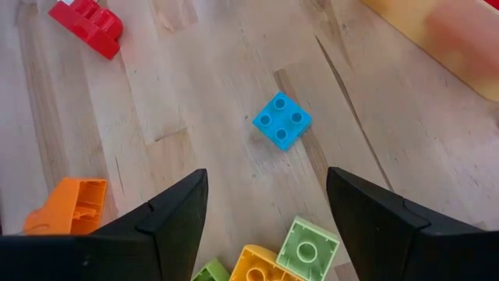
1. Check whether the end effector's approach axis comes within 3.3 cm of the light green block at <309, 249>.
nope
2. Check whether the end effector's approach axis comes within 3 cm of the small blue studded plastic block at <283, 121>.
yep
3. In this wrist-cam shot, is the red plastic block at <89, 20> on the left or the right side of the fingers?
left
